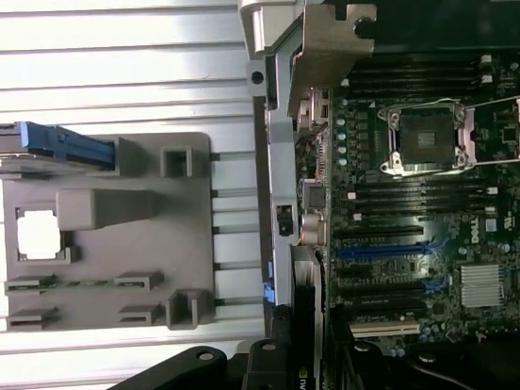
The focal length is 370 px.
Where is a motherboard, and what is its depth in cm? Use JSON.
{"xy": [436, 151], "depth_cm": 39.0}
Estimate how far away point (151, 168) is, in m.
0.397
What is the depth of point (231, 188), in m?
0.406
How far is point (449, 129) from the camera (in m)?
0.390
